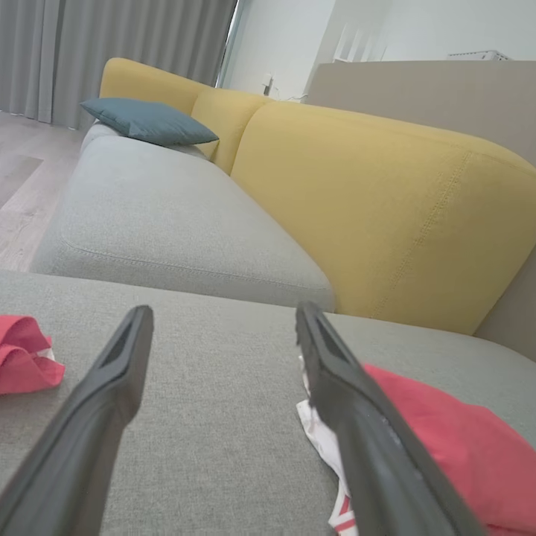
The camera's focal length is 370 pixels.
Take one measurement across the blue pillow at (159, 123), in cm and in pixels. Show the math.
Physical size: about 66.7 cm
Endpoints: (80, 104), (218, 138)
Size in pixels = sqrt((218 - 80)^2 + (138 - 104)^2) = 142 px
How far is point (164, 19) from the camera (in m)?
3.118
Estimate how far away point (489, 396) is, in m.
0.424
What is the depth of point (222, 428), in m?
0.265
